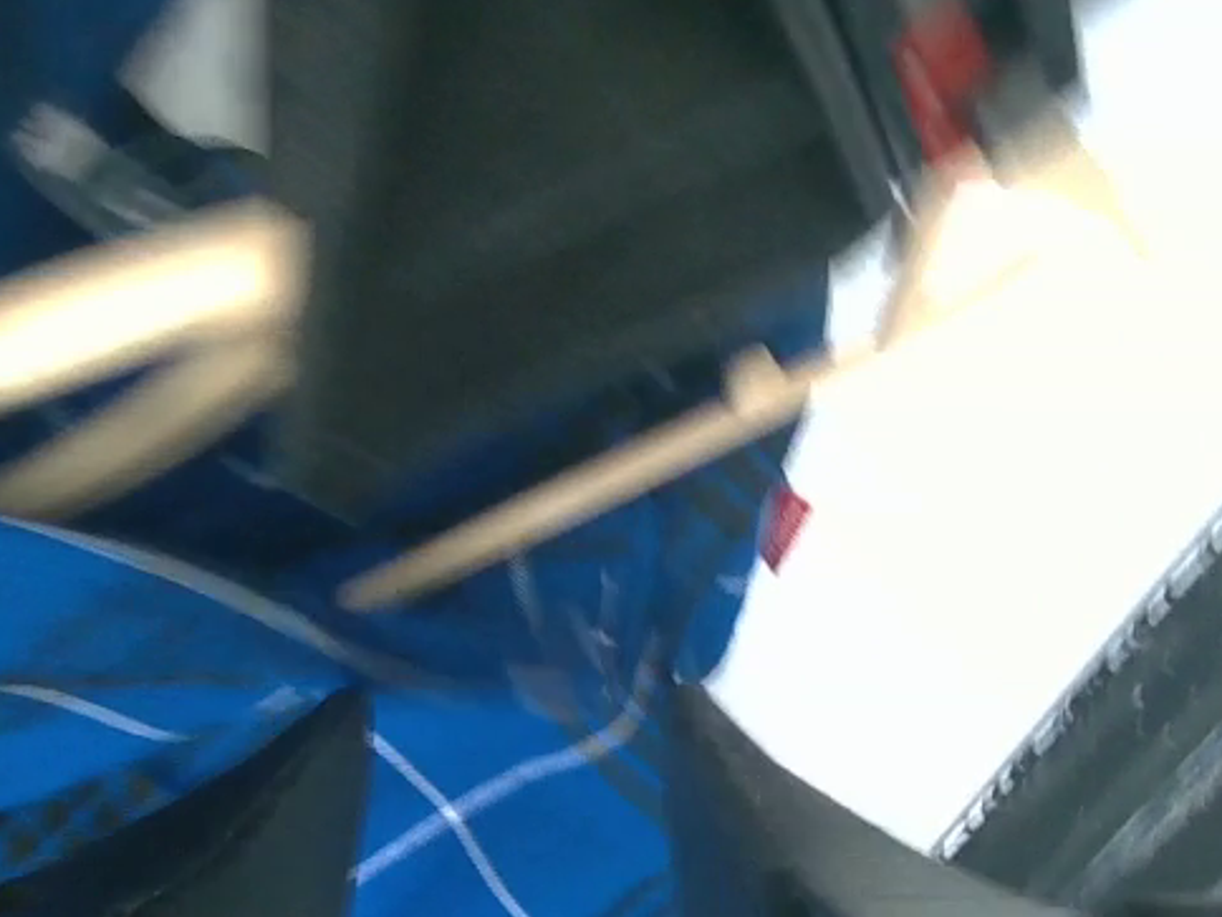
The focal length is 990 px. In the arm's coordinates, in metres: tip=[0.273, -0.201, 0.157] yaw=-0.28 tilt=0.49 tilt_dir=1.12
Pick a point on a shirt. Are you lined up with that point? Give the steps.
Shirt: at (508, 887)
Where the gripper would land: (502, 561)
Offset right in the picture ≈ 0.000 m
Offset up in the picture ≈ -0.091 m
Picture right, in the arm's axes = (cos(yaw), sin(yaw)) = (cos(-0.28), sin(-0.28)) = (0.961, -0.276)
Picture up, in the arm's axes = (-sin(yaw), cos(yaw)) = (0.276, 0.961)
Move = offset right × picture right + offset up × picture up = 0.000 × (0.961, -0.276) + (-0.091) × (0.276, 0.961) = (-0.025, -0.087) m
Target = tip + move = (0.273, -0.201) + (-0.025, -0.087) = (0.248, -0.288) m
Length of the move = √((-0.025)² + (-0.087)²) = 0.091 m
Lined up (within 0.02 m)? 0.091 ≥ 0.02, so no
